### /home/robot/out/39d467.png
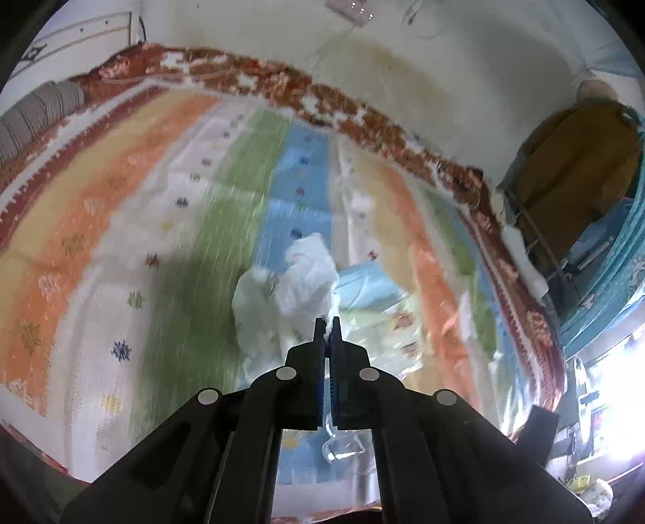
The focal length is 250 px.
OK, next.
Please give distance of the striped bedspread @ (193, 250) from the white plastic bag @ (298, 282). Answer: 199 millimeters
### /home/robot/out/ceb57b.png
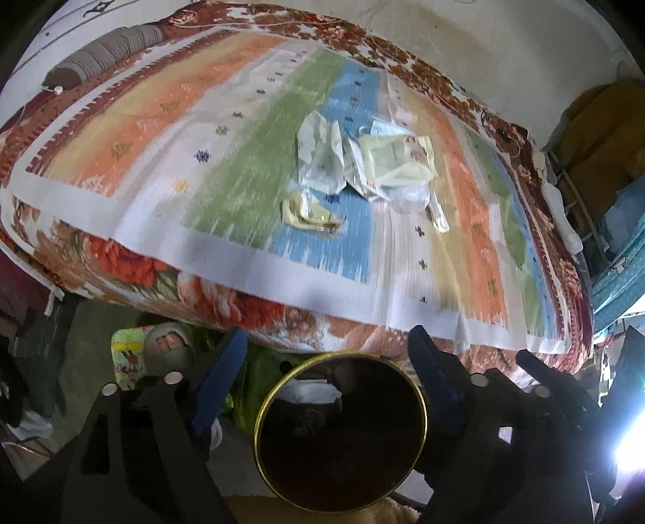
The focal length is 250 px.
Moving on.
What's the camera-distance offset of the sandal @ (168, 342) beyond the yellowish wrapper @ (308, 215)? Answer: 133 millimeters
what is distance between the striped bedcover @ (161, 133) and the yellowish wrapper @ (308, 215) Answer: 258 millimeters
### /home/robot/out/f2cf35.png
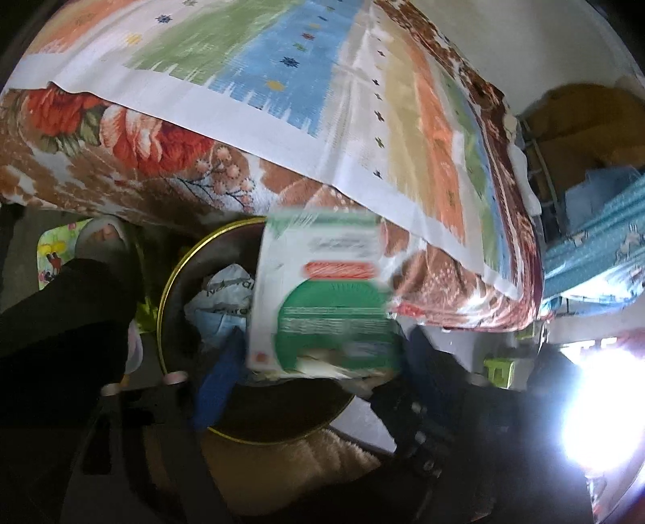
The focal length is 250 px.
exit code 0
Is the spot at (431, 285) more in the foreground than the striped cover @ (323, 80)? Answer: No
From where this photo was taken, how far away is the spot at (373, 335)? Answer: 105 millimeters
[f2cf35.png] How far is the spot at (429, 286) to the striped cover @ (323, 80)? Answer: 322 millimeters
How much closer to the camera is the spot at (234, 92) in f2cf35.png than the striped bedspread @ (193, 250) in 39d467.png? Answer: 107 millimeters
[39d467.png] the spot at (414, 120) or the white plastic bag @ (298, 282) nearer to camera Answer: The white plastic bag @ (298, 282)
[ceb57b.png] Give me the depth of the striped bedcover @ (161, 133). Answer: 262 millimeters
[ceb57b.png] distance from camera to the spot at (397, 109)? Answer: 526 millimeters
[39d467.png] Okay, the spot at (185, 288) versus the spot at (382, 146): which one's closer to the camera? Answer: The spot at (185, 288)
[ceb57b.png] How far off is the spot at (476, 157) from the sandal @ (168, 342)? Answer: 948 millimeters
